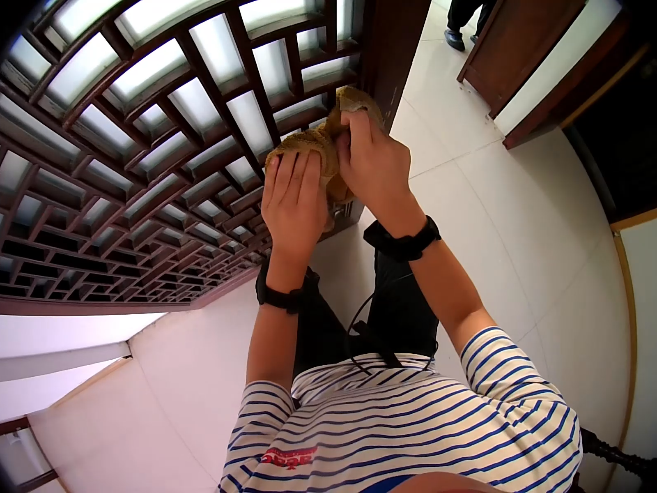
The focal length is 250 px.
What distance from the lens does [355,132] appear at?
0.243 meters

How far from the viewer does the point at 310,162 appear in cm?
28.0

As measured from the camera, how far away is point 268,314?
340 mm

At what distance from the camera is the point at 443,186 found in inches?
35.90

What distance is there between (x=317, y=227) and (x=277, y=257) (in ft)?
0.226

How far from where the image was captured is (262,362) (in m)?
0.334

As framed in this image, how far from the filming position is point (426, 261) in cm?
30.9

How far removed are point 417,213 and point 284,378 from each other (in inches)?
11.79

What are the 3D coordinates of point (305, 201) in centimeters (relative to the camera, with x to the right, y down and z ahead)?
(-2.7, -5.2, 28.9)

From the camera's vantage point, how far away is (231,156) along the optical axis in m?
0.256

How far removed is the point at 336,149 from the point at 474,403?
0.329 m

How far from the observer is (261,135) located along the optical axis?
28.3 cm

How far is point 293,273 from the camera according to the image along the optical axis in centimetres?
33.6

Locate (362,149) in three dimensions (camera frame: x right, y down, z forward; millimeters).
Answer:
(35, -103, 252)

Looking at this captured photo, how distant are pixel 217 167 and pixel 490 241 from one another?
968 millimetres

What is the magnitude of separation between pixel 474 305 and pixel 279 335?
0.945 feet

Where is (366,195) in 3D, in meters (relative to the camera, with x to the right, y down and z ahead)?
(0.045, -0.060, 0.290)

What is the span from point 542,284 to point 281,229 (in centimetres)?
113.6
